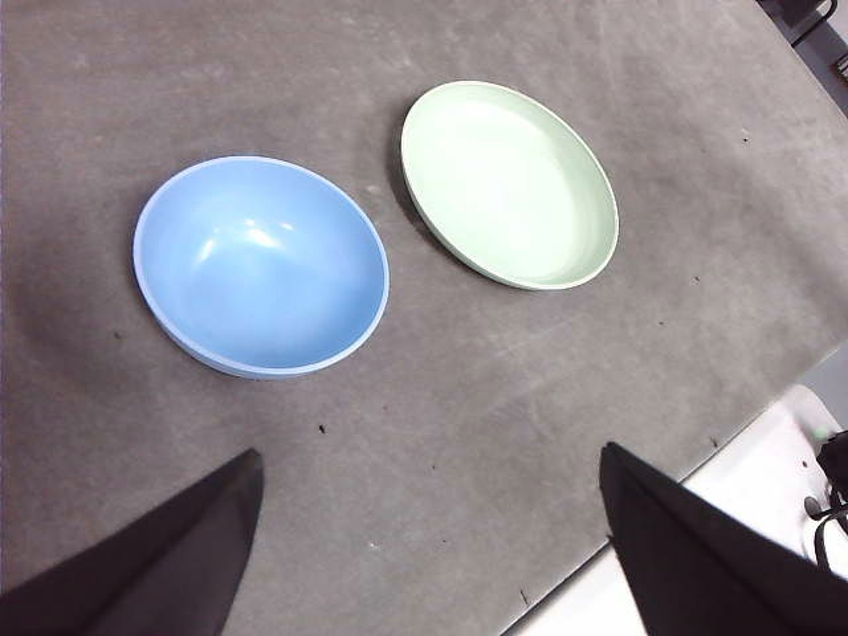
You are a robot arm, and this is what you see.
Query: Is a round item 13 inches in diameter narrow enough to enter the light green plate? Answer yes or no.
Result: No.
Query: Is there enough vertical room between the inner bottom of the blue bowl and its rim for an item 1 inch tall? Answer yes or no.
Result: Yes.
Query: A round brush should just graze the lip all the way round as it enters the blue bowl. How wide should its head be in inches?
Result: 5
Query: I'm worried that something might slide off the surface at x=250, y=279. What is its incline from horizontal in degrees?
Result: 5
